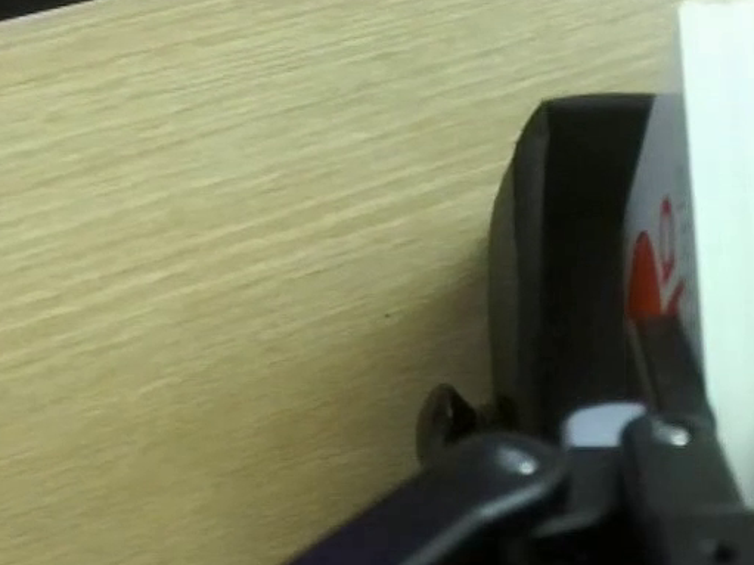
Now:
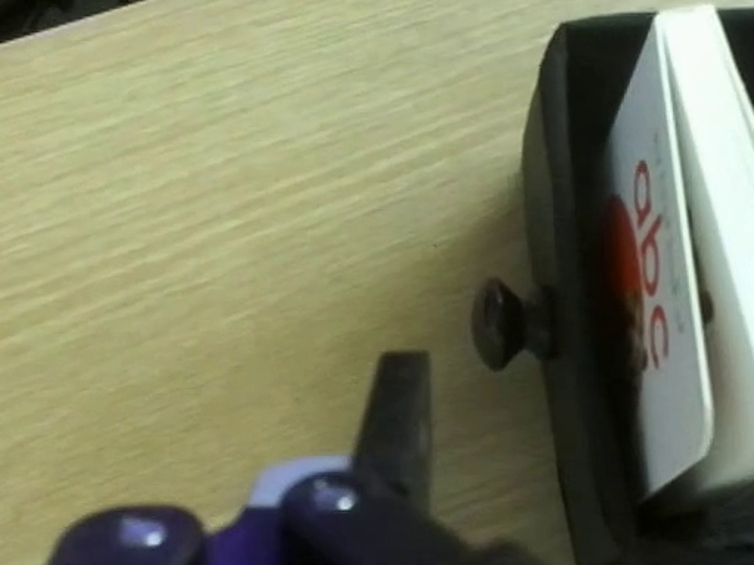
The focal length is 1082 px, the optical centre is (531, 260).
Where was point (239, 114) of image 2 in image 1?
[176, 146]
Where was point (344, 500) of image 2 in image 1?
on the gripper
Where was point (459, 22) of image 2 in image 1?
[433, 57]
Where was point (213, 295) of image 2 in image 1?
[129, 358]
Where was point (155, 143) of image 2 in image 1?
[77, 175]
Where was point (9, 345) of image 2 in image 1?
out of view
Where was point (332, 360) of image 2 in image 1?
[259, 443]
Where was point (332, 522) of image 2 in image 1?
on the gripper
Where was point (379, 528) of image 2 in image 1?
on the gripper
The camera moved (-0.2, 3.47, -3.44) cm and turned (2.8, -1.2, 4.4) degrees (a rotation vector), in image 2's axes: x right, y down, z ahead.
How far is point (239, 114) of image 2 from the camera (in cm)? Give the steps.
In image 1: (176, 146)
Lens distortion: small
Corrected for the turn = (176, 146) rotated by (-2.8, 1.2, -4.4) degrees = (196, 226)
Parallax in y = 226 - 114 = 112 px
Pixels from centre = 226 - 260 = -34 px
Depth = (focal length × move down - pixels from centre × move ahead) / parallax = (1082 × 3.47 - (-34) × (-3.44)) / 112 = (3754.54 - 116.96) / 112 = 3637.58 / 112 = 32.5 cm
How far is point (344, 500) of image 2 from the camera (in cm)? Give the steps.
In image 1: it moves with the camera, so can't triangulate
Depth ≈ 11.4 cm
